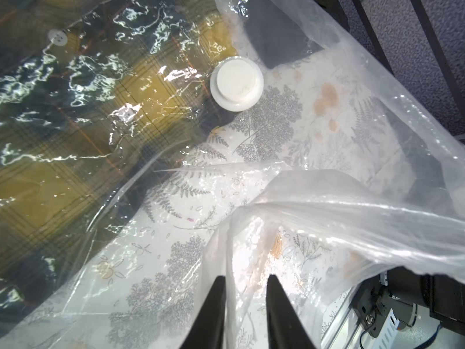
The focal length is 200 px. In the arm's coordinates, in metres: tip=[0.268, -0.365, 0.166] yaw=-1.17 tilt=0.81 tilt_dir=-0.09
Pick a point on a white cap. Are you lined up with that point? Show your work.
White cap: pixel (237, 97)
Going straight down, the gripper lands at: (186, 247)
Error right in the image ≈ 0.029 m
Error up in the image ≈ 0.145 m
Image right, in the arm's axes = (cos(yaw), sin(yaw)) = (cos(-1.17), sin(-1.17)) = (0.390, -0.921)
Image up, in the arm's axes = (-sin(yaw), cos(yaw)) = (0.921, 0.390)
Move = error right × image right + error up × image up = 0.029 × (0.390, -0.921) + 0.145 × (0.921, 0.390) = (0.145, 0.030) m
Target = tip + move = (0.268, -0.365) + (0.145, 0.030) = (0.413, -0.335) m
Distance to move = √(0.145² + 0.030²) = 0.148 m
Lined up (within 0.02 m)? 0.148 ≥ 0.02, so no
